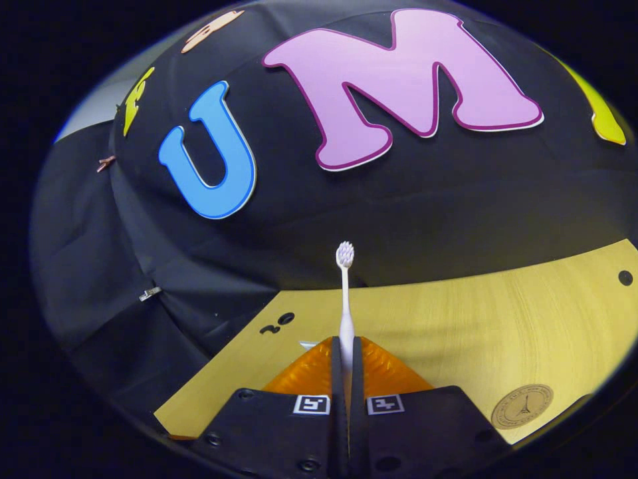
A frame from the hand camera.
> Along the camera's depth axis, how much farther is the spot at x=238, y=303 than the spot at x=397, y=371 in cm? Round it.
62 centimeters more distance.
> which one is more distant the spot at x=457, y=285 or the spot at x=219, y=340
The spot at x=219, y=340 sits farther back.
> What is the Euclidean distance between the spot at x=333, y=217 and the spot at x=397, y=371 in cm? Round it.
About 33 centimeters, straight-line.
> distance from camera to the spot at x=478, y=322 in cm? Round it.
Close to 26 centimeters.
> what depth is the spot at x=521, y=265 at
In cm, please. Round it.
28 centimeters from the camera.
> Please report the distance between the lens and the spot at x=333, y=217. In cm, please. Round it.
Close to 39 centimeters.
